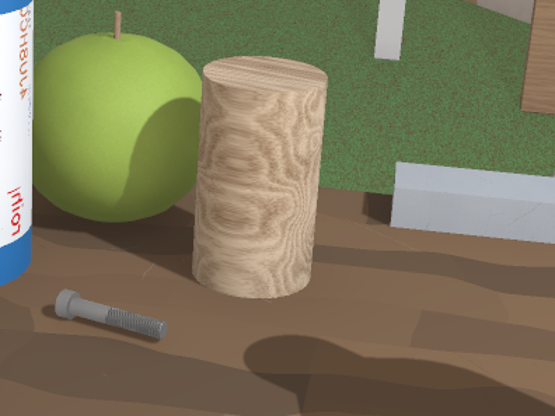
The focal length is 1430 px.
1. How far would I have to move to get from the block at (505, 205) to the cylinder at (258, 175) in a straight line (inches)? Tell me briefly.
About 4.9 in.
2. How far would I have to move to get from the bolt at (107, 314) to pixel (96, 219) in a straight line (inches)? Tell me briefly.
About 3.2 in.
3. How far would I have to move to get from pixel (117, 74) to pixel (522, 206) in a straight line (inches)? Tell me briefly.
About 6.6 in.
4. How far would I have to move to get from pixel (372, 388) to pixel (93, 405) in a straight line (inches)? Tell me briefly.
About 3.4 in.
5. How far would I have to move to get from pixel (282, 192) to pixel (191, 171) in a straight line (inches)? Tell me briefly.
About 2.4 in.
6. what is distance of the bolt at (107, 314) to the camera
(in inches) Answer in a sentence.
The depth is 18.4 in.
